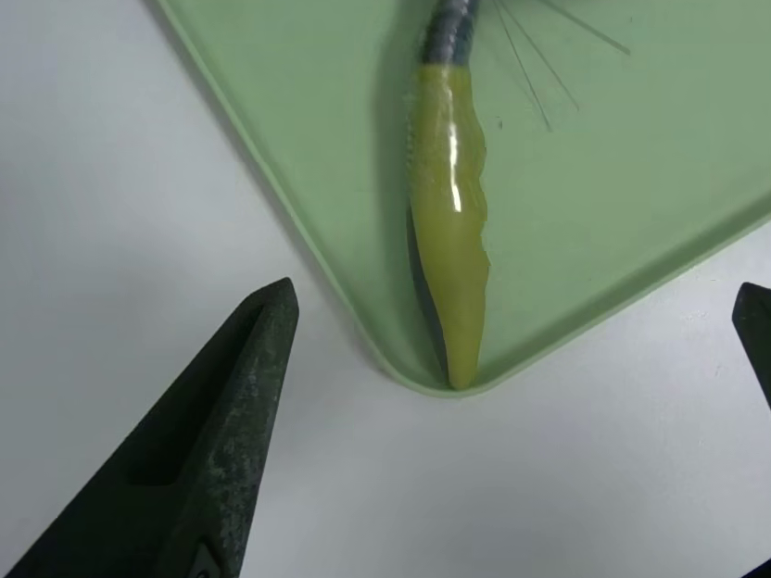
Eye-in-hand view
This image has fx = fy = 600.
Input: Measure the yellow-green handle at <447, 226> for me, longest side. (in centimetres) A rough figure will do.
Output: I'd put the yellow-green handle at <447, 226> at 11 centimetres.
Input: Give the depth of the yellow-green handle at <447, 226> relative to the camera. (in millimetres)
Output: The yellow-green handle at <447, 226> sits about 210 millimetres away.
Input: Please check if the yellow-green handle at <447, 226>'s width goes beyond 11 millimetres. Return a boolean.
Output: true
